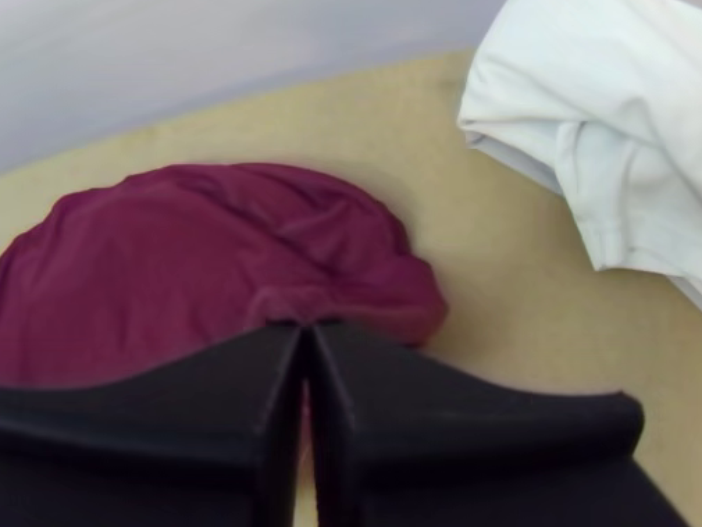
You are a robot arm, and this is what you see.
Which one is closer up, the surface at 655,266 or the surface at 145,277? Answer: surface at 655,266
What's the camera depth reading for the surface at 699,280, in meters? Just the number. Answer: 0.243
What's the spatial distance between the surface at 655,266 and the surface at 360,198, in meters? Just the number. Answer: 0.212
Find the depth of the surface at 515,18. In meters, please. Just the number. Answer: 0.288
